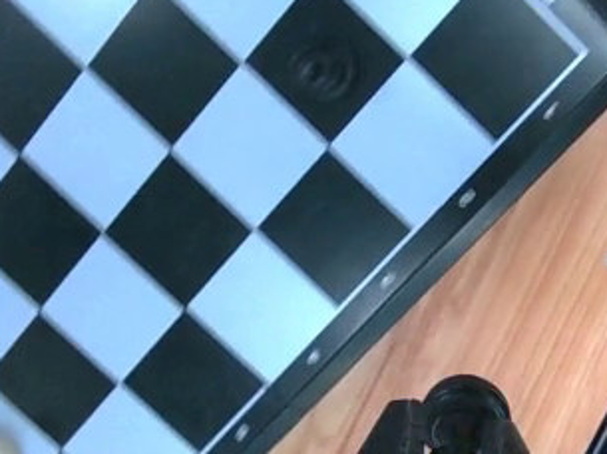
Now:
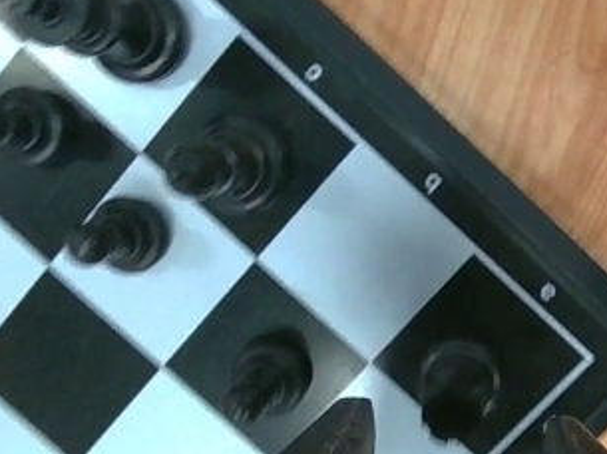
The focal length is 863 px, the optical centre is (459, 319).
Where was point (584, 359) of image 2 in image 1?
[579, 54]
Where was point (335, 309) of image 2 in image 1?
[379, 14]
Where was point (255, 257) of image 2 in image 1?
out of view
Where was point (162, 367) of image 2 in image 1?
[241, 63]
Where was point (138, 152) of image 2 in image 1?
out of view
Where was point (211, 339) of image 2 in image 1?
[282, 39]
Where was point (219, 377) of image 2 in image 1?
[288, 71]
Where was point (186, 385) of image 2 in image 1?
[260, 78]
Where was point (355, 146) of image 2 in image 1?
out of view
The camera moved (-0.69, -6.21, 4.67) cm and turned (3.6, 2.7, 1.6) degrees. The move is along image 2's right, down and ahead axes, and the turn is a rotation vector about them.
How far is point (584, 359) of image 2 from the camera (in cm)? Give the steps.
Same point in image 1: (579, 54)
Lens distortion: small
Corrected for the turn = (579, 54) rotated by (-3.6, -2.7, -1.6) degrees = (530, 111)
Shift in y = 111 - 359 = -248 px
Pixels from centre = 111 - 319 = -208 px
Depth = (focal length * move down - pixels from centre * move ahead) / shift = (863 * (-6.21) - (-208) * 4.67) / (-248) = (-5359.23 - (-971.36)) / (-248) = -4387.87 / (-248) = 17.7 cm
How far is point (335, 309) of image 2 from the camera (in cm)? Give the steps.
Same point in image 1: (379, 14)
Lens distortion: small
Corrected for the turn = (379, 14) rotated by (-3.6, -2.7, -1.6) degrees = (332, 75)
Shift in y = 75 - 309 = -234 px
Pixels from centre = 75 - 319 = -244 px
Depth = (focal length * move down - pixels from centre * move ahead) / shift = (863 * (-6.21) - (-244) * 4.67) / (-234) = (-5359.23 - (-1139.48)) / (-234) = -4219.75 / (-234) = 18.0 cm
